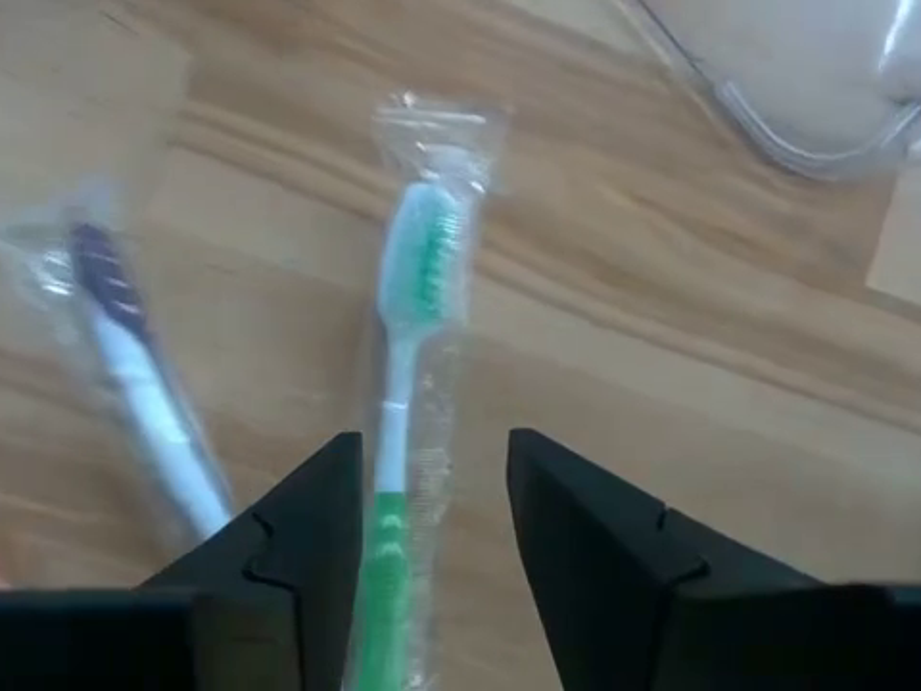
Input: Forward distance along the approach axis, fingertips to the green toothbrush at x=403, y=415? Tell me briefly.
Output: About 2.6 cm, forward only.
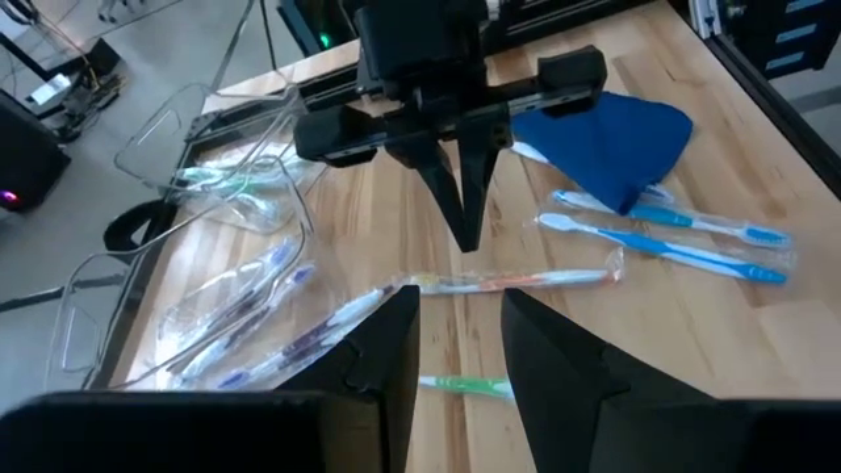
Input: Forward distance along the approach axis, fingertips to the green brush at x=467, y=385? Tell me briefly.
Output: About 18.5 cm, forward only.
